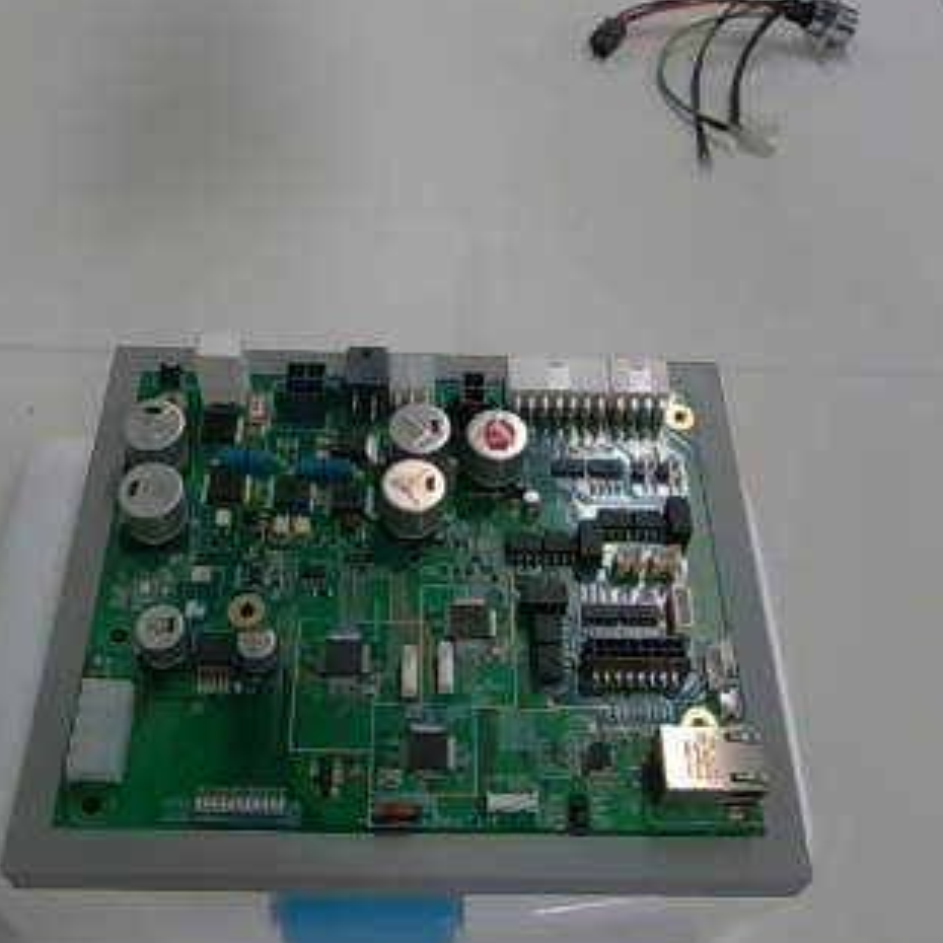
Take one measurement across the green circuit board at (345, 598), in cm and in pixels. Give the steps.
Real span ≈ 16.8 cm
Edges: (99, 594), (723, 605)
Apparent span = √((723 − 99)² + (605 − 594)²) = 624 px
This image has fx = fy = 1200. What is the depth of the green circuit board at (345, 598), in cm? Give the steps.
Depth = focal length × real span ÷ apparent span = 1200 × 16.8 ÷ 624 = 32.3 cm
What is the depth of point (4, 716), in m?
0.33
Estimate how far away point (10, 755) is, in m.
0.32
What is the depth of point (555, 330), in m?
0.59
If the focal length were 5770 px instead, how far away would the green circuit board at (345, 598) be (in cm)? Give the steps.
Depth = focal length × real span ÷ apparent span = 5770 × 16.8 ÷ 624 = 155.3 cm
